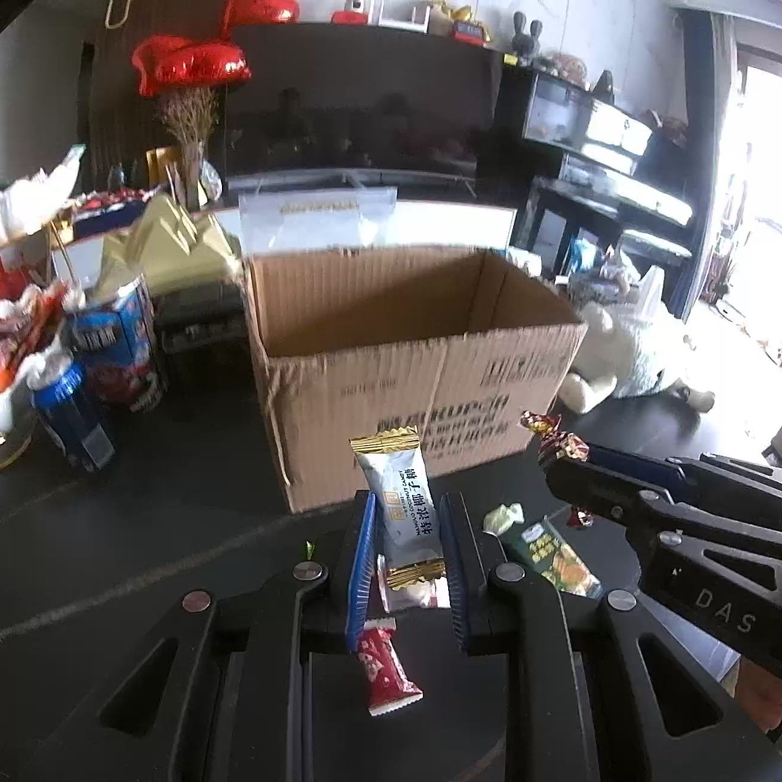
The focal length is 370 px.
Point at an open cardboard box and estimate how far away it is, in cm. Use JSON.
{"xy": [412, 360], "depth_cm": 20.4}
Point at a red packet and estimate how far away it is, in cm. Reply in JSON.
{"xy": [384, 674], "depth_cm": 18.4}
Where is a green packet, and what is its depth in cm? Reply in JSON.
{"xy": [557, 556], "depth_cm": 26.2}
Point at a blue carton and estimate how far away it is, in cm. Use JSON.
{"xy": [118, 349], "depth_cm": 26.4}
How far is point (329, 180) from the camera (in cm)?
134.7
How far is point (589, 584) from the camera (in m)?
0.246
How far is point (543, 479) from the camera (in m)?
0.333
